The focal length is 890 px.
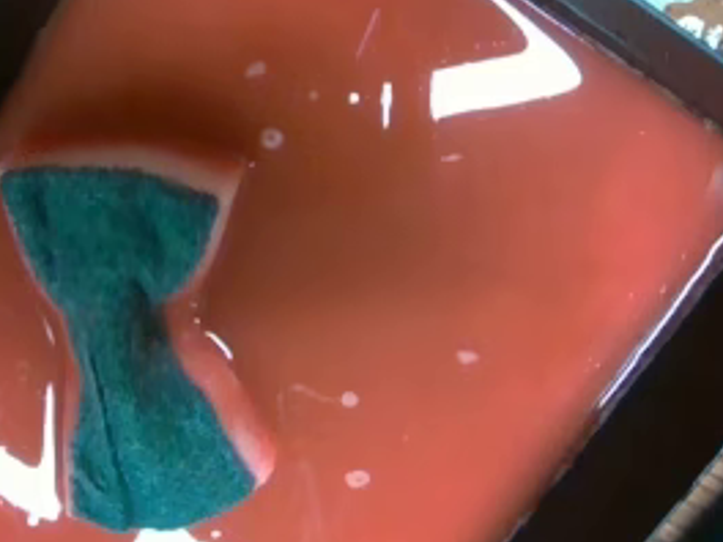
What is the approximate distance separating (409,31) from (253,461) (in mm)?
110

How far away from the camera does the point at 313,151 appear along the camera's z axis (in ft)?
0.710

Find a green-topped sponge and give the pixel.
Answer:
(130, 354)

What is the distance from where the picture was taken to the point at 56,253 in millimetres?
194

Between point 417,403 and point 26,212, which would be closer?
point 26,212

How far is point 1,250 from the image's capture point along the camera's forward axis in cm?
21.7

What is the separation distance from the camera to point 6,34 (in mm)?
190

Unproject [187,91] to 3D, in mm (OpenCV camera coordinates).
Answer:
(-42, -43, 209)

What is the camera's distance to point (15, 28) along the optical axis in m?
0.193

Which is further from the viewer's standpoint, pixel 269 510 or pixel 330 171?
pixel 269 510

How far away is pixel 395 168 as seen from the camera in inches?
8.63

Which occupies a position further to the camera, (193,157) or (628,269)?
(628,269)

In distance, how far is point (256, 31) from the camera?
205 mm

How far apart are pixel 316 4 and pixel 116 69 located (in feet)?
0.163

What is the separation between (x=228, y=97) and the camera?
21.0cm

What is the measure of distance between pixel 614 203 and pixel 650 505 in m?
0.073

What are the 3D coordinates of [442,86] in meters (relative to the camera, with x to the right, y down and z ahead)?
(0.019, -0.045, 0.214)

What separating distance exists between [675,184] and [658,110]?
0.020 meters
